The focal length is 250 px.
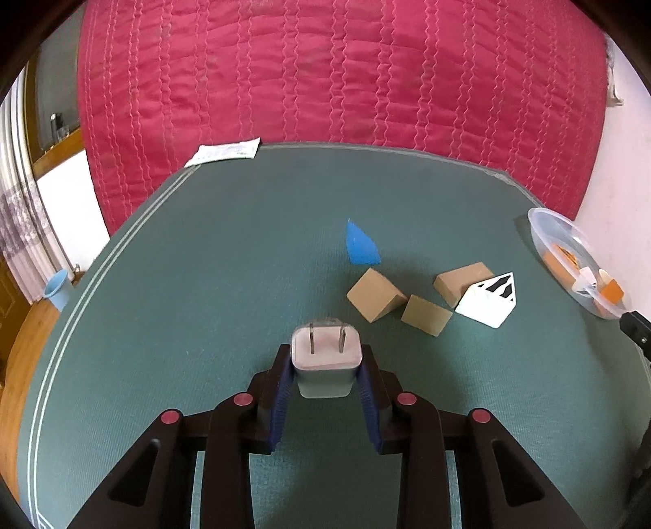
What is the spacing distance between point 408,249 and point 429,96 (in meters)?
0.459

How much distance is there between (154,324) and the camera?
0.156 m

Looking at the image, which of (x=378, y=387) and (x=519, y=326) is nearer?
(x=378, y=387)

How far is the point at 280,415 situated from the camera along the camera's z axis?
0.076m

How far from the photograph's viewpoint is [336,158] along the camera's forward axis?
40.3 cm

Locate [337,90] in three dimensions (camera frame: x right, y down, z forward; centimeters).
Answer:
(2.1, -41.4, 41.1)

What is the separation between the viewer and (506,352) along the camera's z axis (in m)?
0.150

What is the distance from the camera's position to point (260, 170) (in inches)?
14.25

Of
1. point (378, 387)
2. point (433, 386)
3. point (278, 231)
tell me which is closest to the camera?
point (378, 387)

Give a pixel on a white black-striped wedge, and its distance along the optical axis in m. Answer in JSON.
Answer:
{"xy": [489, 299], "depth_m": 0.153}

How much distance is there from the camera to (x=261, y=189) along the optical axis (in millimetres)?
309

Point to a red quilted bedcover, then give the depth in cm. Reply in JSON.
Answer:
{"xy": [326, 72], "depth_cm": 38.2}

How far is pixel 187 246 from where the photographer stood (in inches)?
8.76

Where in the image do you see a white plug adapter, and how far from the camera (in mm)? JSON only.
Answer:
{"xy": [326, 357], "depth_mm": 96}

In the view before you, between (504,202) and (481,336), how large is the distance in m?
0.337

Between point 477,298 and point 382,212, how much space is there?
6.18 inches

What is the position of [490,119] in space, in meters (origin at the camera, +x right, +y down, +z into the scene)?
(0.411, -0.419, 0.427)

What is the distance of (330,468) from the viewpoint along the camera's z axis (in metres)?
0.102

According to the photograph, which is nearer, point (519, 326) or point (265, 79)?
point (519, 326)

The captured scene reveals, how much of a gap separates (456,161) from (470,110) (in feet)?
0.492
